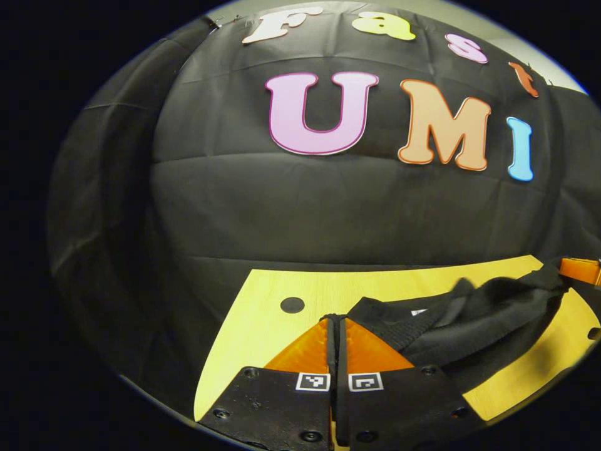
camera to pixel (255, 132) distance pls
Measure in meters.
0.493

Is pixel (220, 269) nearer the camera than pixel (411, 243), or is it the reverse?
pixel (411, 243)

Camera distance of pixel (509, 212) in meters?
0.399

